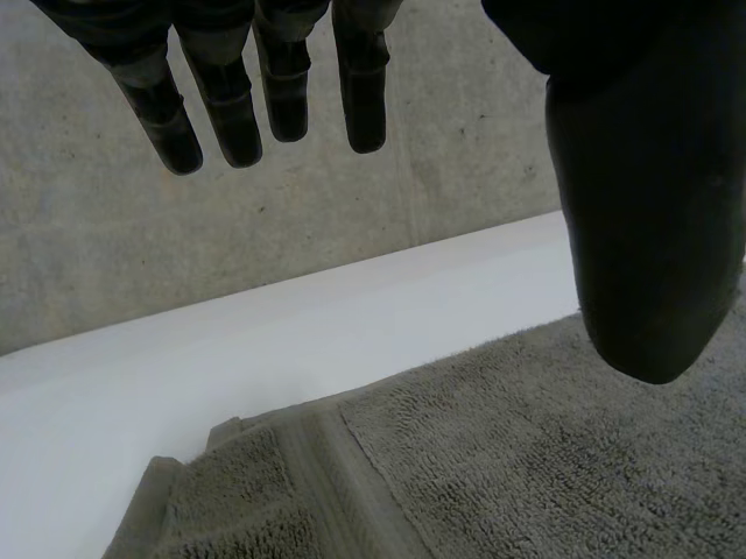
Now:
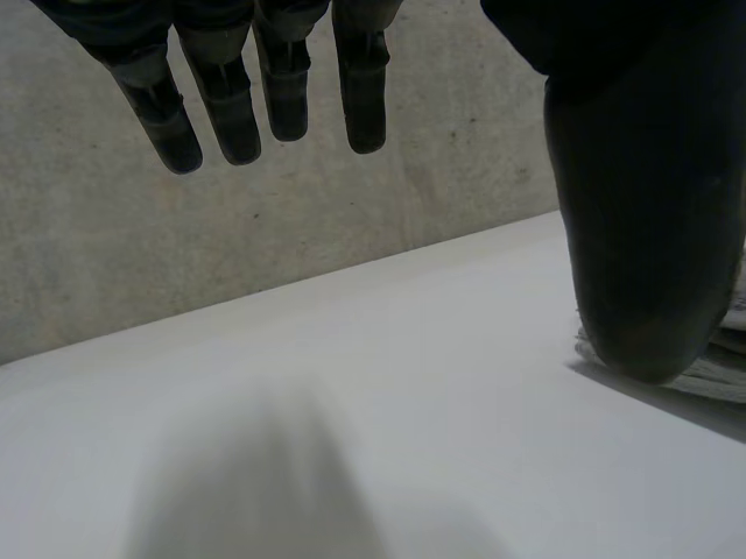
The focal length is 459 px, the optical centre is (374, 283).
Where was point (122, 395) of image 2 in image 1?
out of view
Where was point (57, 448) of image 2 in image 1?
out of view
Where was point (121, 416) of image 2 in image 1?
out of view
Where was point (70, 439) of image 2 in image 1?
out of view
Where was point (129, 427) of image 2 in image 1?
out of view
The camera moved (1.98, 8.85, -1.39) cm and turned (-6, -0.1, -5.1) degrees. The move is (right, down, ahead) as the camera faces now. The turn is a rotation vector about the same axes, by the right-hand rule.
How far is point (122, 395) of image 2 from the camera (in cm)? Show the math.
Match in image 1: out of view, so can't triangulate
Estimated depth ≈ 39.7 cm
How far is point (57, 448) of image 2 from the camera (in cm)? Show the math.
Match in image 1: out of view, so can't triangulate
Estimated depth ≈ 33.5 cm
